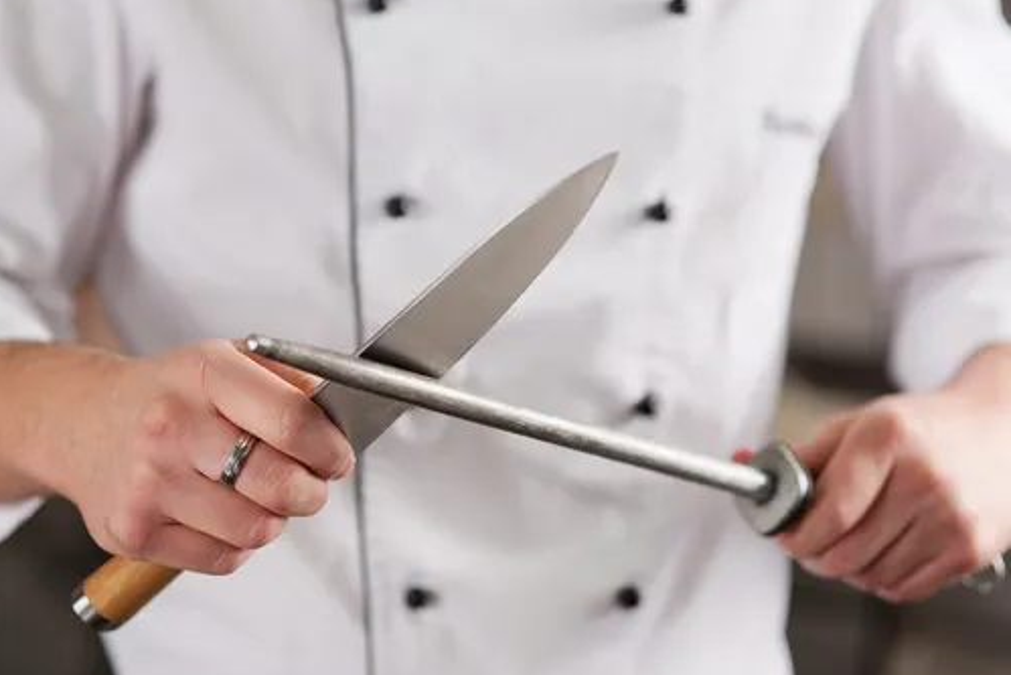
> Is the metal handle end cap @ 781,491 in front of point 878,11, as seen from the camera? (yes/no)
Yes
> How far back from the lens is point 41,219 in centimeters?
About 94.5 centimetres
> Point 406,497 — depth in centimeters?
About 95.5 centimetres
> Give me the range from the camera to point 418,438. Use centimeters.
About 94.8 centimetres
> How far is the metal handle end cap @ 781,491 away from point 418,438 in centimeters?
About 16.6 centimetres
